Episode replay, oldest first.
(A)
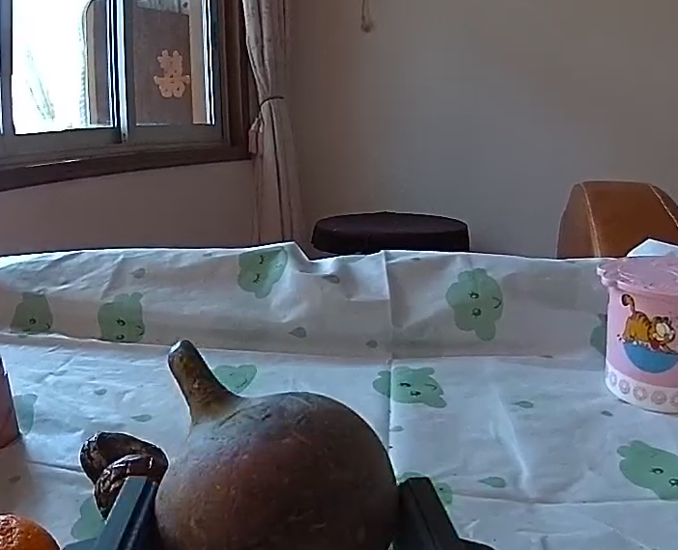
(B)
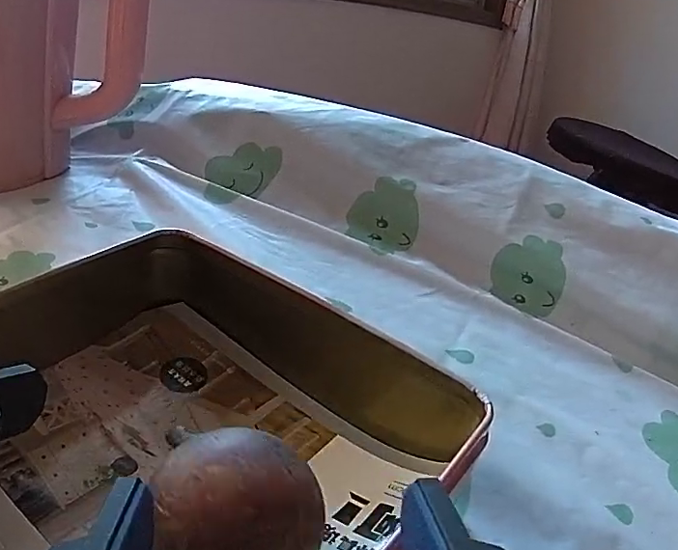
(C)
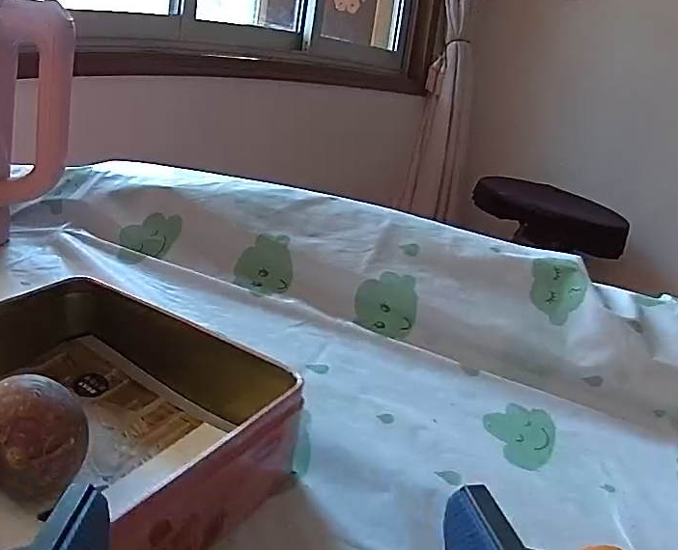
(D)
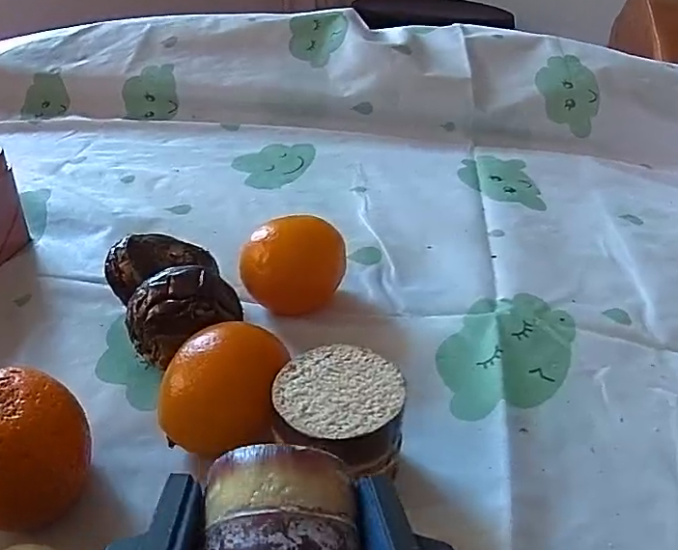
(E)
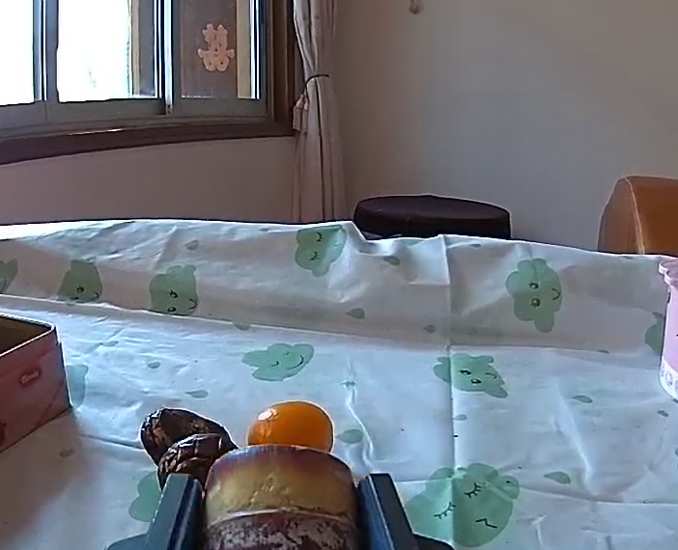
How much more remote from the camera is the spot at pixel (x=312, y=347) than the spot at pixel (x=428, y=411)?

9.3 cm

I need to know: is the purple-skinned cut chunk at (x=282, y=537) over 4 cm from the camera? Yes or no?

Yes

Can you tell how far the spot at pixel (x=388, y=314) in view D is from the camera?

21.3 cm

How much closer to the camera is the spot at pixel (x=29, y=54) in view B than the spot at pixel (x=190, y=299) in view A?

15.3 cm

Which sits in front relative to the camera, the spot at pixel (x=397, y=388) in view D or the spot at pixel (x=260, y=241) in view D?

The spot at pixel (x=397, y=388) in view D

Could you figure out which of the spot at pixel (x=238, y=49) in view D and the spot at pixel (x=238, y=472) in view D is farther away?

The spot at pixel (x=238, y=49) in view D

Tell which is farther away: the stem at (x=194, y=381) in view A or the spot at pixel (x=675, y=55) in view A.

The spot at pixel (x=675, y=55) in view A

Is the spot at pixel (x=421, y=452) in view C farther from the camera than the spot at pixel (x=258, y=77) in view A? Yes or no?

No

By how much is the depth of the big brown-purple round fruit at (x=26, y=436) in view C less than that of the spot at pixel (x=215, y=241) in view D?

7.3 cm

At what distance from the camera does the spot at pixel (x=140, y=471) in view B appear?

18.0 cm

